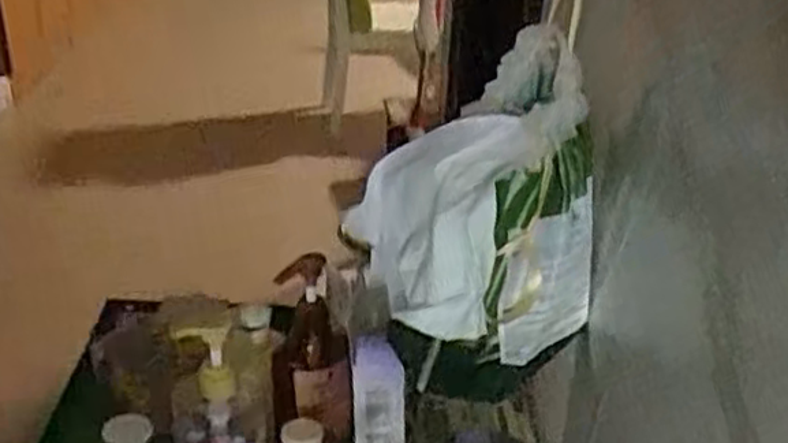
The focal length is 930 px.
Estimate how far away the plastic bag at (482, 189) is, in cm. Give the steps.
Opposite edges: (515, 39), (513, 390)
Physical span ≈ 24.6 cm
Span in the image = √((515 − 513)² + (390 − 39)²) = 351 px
Depth = focal length × physical span ÷ span in the image = 930 × 24.6 ÷ 351 = 65.2 cm
